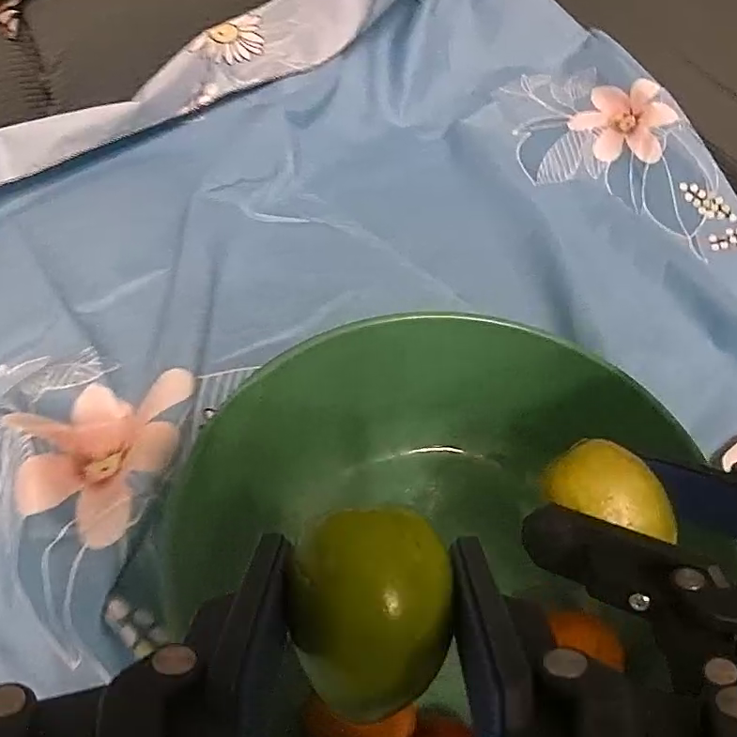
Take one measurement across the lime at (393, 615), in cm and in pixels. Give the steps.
Actual size: about 2.9 cm
Edge pixels: (290, 615), (450, 615)
Size in the image = 450 - 290 = 160 px
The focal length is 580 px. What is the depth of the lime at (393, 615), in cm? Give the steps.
Depth = focal length * actual size / size in the image = 580 * 2.9 / 160 = 10.5 cm
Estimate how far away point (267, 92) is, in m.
0.46
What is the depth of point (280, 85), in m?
0.46
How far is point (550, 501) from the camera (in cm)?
14.7
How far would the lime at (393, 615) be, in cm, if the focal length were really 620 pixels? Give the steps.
Depth = focal length * actual size / size in the image = 620 * 2.9 / 160 = 11.2 cm
